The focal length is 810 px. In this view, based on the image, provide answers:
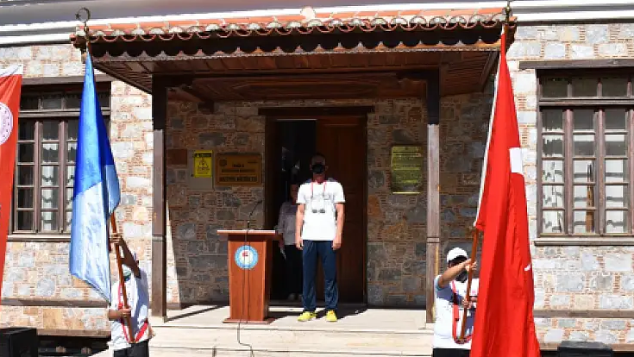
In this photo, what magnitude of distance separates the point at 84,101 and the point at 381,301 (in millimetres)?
4851

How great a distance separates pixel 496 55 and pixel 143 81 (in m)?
3.92

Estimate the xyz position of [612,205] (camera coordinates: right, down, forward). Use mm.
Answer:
(3444, 322, 9708)

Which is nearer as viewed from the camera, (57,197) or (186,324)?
(186,324)

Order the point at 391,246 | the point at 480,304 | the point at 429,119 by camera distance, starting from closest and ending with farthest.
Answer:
the point at 480,304, the point at 429,119, the point at 391,246

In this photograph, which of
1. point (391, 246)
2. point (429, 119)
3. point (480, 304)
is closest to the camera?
point (480, 304)

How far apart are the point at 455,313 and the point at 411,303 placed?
4.13 metres

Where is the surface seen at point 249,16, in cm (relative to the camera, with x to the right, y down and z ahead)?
(-85, -203, 1027)

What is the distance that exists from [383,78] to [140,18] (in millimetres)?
3407

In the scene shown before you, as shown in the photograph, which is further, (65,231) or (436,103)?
(65,231)

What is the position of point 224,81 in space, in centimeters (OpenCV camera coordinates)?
(-103, -109, 910)

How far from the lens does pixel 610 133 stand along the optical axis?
973cm

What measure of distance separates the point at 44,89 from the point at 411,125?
481 cm

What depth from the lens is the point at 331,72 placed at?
28.7 ft

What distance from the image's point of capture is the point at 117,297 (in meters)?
6.40

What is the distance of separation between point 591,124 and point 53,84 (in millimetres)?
6704

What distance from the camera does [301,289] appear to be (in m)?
10.8

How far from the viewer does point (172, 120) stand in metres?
10.6

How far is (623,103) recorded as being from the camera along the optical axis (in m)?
9.68

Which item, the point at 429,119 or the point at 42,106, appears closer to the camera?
the point at 429,119

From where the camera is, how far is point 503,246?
19.5ft

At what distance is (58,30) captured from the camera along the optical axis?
1044 centimetres

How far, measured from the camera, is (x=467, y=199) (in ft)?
32.7
